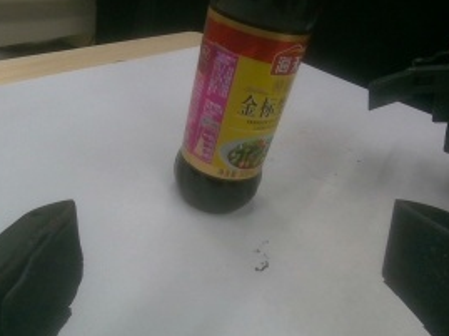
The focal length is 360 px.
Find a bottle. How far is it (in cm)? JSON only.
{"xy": [259, 24], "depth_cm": 18.2}
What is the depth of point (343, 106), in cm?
47.9
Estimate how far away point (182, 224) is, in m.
0.253
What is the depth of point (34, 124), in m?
0.308
